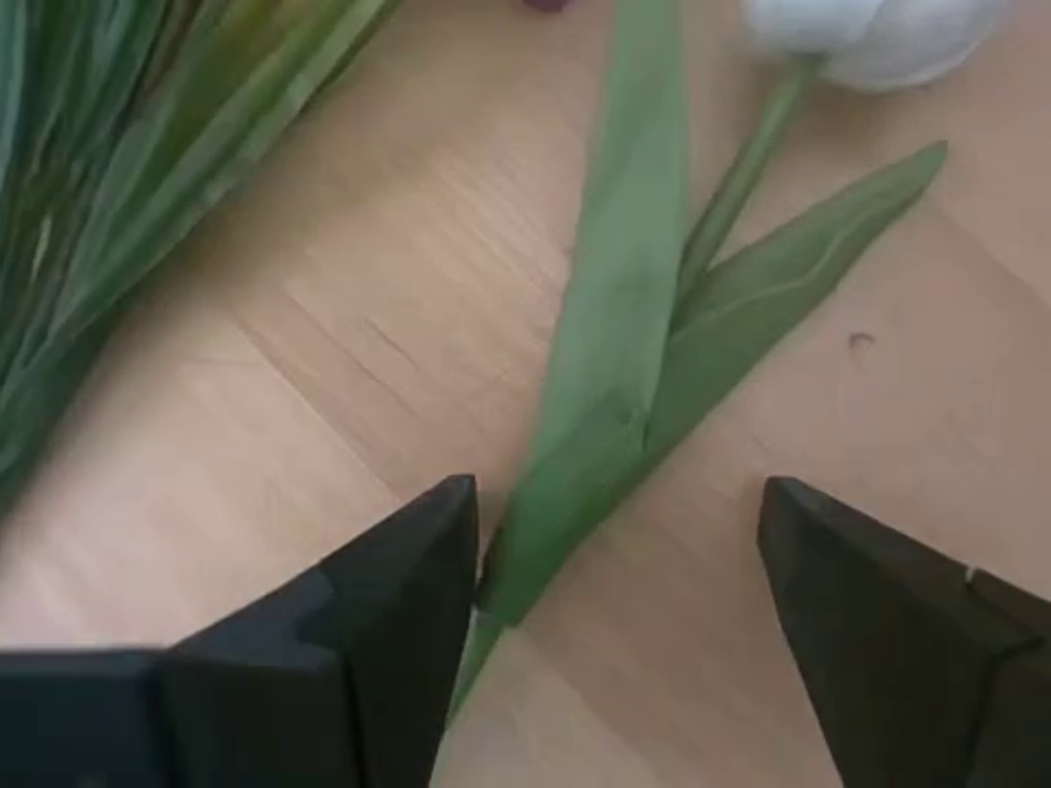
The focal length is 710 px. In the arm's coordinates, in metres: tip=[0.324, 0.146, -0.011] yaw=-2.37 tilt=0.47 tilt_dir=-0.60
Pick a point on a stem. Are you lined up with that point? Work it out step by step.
Stem: pixel (730, 198)
Where the gripper would land: (629, 510)
Gap right in the picture ≈ 0.015 m
Gap up in the picture ≈ 0.047 m
Picture right, in the arm's axes = (cos(yaw), sin(yaw)) = (cos(-2.37), sin(-2.37)) = (-0.717, -0.697)
Picture up, in the arm's axes = (-sin(yaw), cos(yaw)) = (0.697, -0.717)
Move = gap right × picture right + gap up × picture up = 0.015 × (-0.717, -0.697) + 0.047 × (0.697, -0.717) = (0.022, -0.044) m
Target = tip + move = (0.324, 0.146) + (0.022, -0.044) = (0.346, 0.102) m
Length of the move = √(0.022² + (-0.044)²) = 0.049 m
Lined up (within 0.02 m)? 0.049 ≥ 0.02, so no
